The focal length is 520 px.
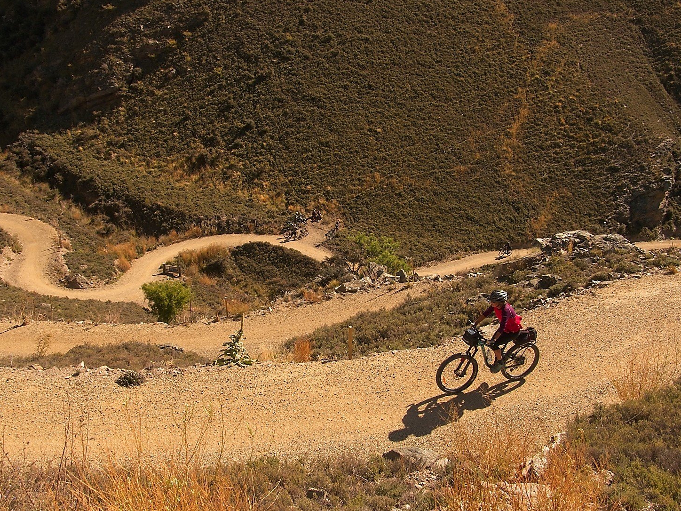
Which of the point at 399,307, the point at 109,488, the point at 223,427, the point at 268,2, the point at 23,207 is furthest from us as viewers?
the point at 268,2

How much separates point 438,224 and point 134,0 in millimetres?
31801

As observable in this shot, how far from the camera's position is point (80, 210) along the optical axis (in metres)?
33.0

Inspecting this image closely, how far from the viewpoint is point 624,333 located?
11970mm

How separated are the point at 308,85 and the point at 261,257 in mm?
15927

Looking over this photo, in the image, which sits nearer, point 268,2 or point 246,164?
point 246,164

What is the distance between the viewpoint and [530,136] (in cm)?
3604

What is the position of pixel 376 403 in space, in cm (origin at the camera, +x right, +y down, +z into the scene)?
(71, 290, 1023)

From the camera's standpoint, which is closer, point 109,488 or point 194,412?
point 109,488

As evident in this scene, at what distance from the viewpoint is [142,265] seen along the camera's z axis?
2855 cm

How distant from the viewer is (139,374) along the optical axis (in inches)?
454

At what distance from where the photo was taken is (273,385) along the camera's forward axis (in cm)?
1100

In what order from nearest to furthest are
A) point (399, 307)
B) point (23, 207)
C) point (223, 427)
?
point (223, 427) → point (399, 307) → point (23, 207)

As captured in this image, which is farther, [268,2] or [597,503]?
[268,2]

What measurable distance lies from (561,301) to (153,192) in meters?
27.2

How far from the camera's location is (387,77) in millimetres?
39076

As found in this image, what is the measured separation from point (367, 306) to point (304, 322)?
2.62 meters

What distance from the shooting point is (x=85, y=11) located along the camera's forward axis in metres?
42.9

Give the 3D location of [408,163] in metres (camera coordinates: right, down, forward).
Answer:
(4.57, -6.20, 35.65)

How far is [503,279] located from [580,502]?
13037 mm

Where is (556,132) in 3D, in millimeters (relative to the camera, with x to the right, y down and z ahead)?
(14529, -8289, 35934)

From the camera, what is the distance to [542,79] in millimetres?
38227

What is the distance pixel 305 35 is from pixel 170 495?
136 ft
